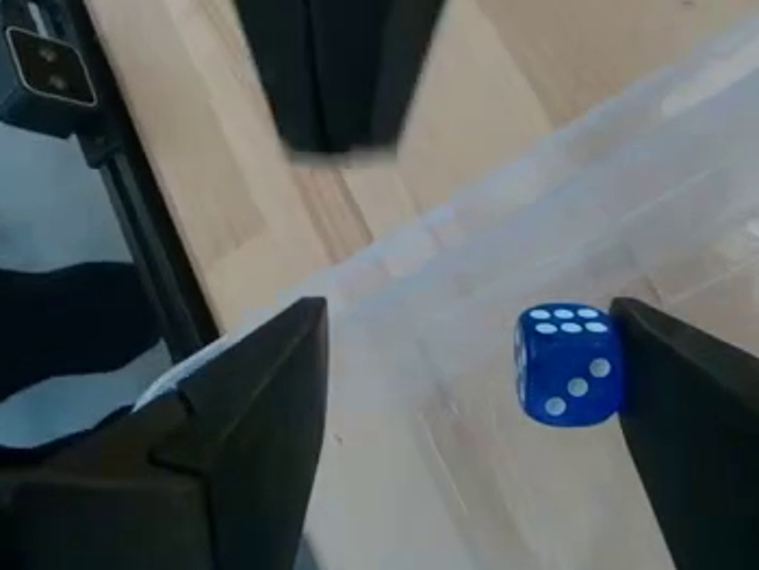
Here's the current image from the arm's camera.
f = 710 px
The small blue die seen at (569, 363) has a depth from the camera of 10.1 centimetres.
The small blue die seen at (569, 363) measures 1.5 centimetres across.
